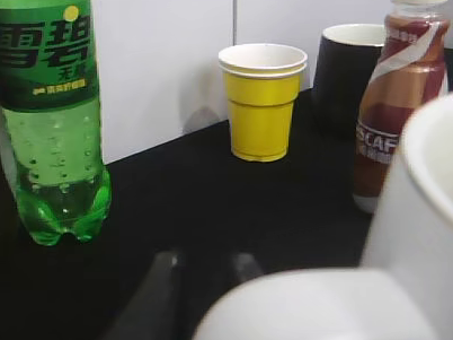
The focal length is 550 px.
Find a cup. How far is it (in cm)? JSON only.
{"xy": [263, 72], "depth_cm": 42.2}
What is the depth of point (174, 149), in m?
0.484
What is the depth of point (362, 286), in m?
0.074
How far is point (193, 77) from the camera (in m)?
0.502
